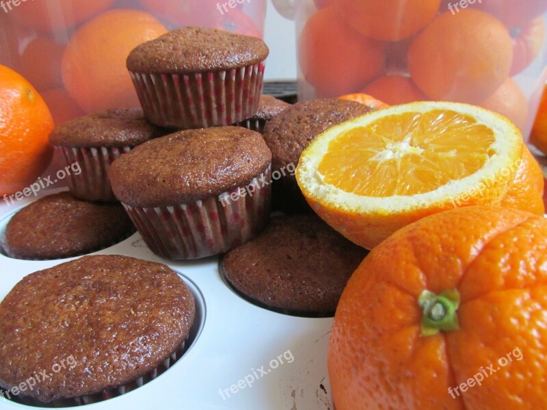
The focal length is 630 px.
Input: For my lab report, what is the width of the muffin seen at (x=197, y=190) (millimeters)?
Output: ~67 mm
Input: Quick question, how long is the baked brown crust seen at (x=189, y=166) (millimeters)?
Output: ~70 mm
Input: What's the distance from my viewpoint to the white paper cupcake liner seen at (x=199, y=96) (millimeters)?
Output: ~311 mm
